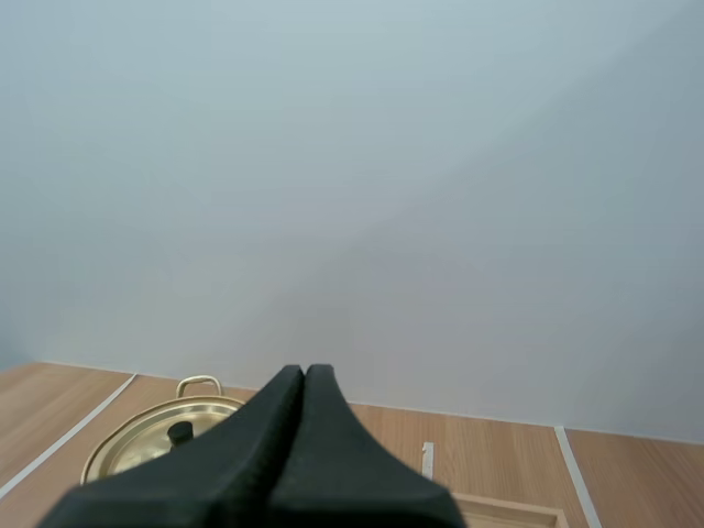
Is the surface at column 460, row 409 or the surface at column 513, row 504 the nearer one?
The surface at column 513, row 504
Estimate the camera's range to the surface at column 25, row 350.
689 mm
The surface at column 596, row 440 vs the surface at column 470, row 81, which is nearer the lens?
The surface at column 470, row 81
